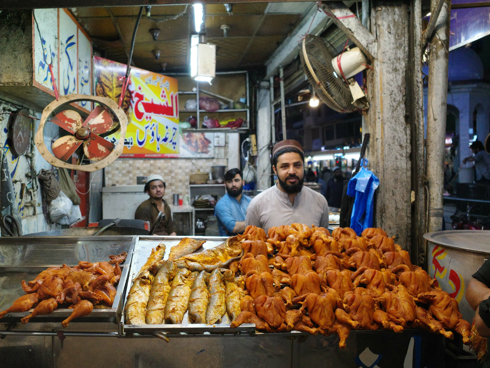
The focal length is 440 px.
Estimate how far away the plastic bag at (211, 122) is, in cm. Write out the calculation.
Opposite edges: (202, 122), (220, 126)
True size ≈ 21.2 cm
Apparent size = √((220 − 202)² + (126 − 122)²) = 18 px
Distance from the camera = focal length × true size / apparent size = 440 × 21.2 / 18 = 518.2 cm
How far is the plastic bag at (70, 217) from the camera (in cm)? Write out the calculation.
Opposite edges: (56, 222), (81, 212)
True size ≈ 20.5 cm
Apparent size = √((81 − 56)² + (222 − 212)²) = 27 px
Distance from the camera = focal length × true size / apparent size = 440 × 20.5 / 27 = 334.1 cm
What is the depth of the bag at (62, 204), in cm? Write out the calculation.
Opposite edges: (70, 200), (50, 220)
True size ≈ 22.4 cm
Apparent size = √((70 − 50)² + (220 − 200)²) = 28 px
Distance from the camera = focal length × true size / apparent size = 440 × 22.4 / 28 = 352.0 cm
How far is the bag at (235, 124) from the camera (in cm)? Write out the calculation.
Opposite edges: (224, 126), (243, 120)
True size ≈ 23.0 cm
Apparent size = √((243 − 224)² + (126 − 120)²) = 20 px
Distance from the camera = focal length × true size / apparent size = 440 × 23.0 / 20 = 506.0 cm
